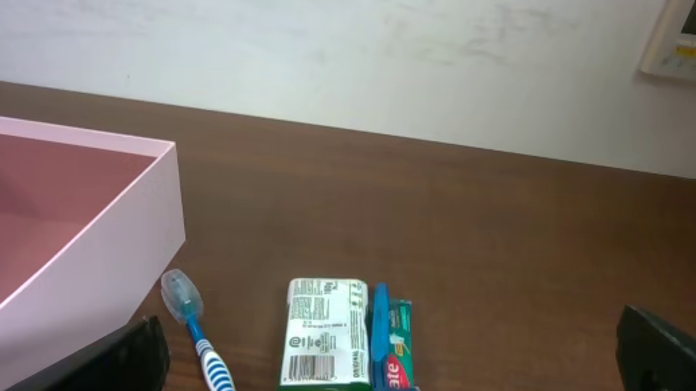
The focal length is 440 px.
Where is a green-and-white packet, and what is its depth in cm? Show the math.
Pixel: (323, 343)
Edge pixels: (284, 343), (367, 343)
Size in pixels = 367 - 284 = 83 px
True size ≈ 5.0 cm
Distance = focal length * true size / size in pixels = 440 * 5.0 / 83 = 26.5 cm
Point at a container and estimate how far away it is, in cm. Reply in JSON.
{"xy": [152, 226], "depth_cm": 30.4}
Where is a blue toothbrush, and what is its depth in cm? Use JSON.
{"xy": [206, 347], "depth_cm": 26.6}
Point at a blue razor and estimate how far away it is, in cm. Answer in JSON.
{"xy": [379, 343], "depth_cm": 26.8}
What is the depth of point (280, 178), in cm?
48.3
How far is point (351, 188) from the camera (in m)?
0.483
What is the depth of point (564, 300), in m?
0.369
